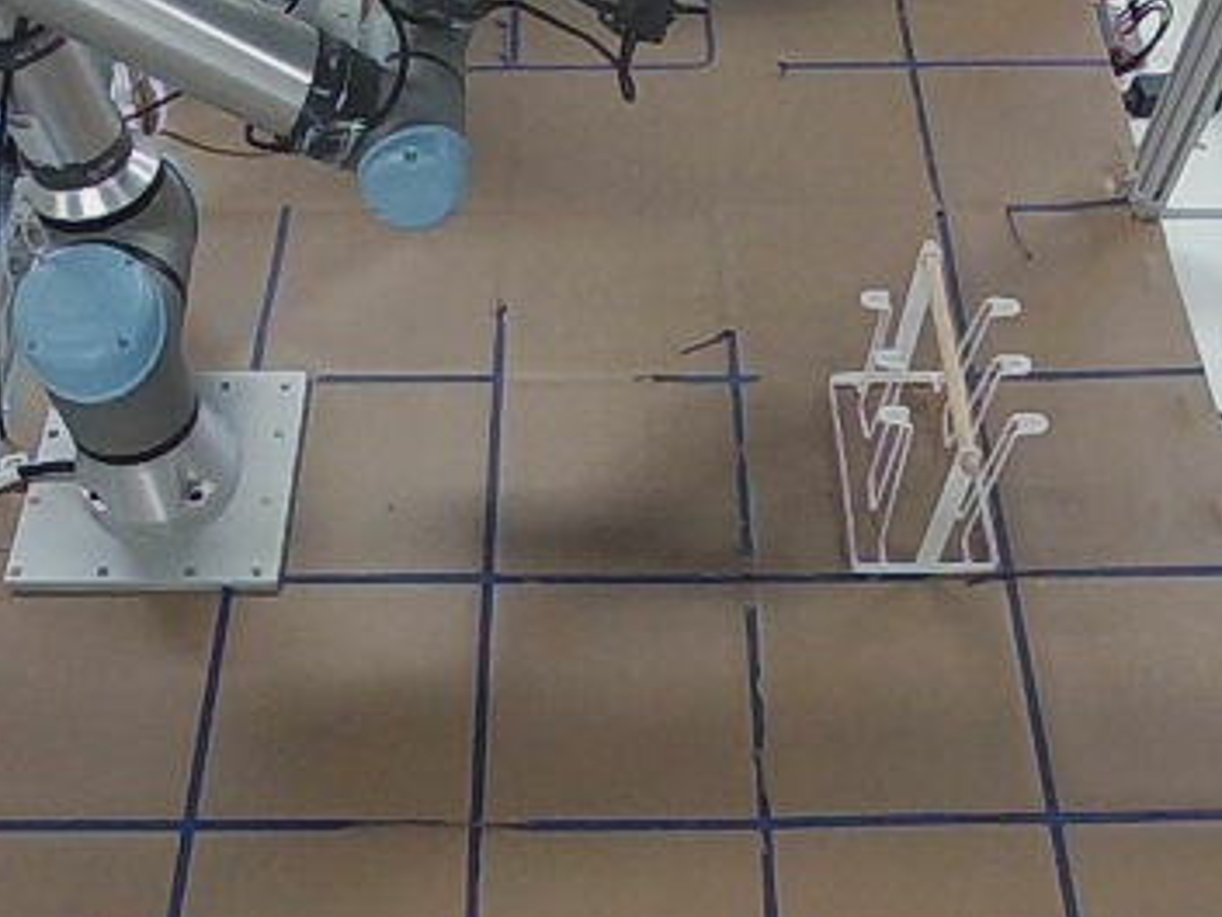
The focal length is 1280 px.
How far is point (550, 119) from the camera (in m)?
1.494
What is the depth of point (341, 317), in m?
1.343
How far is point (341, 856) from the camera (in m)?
1.051
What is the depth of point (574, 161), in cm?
145.3
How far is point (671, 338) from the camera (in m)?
1.326
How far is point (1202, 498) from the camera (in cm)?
121.6
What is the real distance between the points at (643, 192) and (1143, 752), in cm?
80.6
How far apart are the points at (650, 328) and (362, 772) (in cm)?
56.3
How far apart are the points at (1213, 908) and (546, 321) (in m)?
0.834
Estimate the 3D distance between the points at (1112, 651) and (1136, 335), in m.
0.381
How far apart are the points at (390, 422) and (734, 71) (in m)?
0.645
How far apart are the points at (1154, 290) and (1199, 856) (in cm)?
63.3
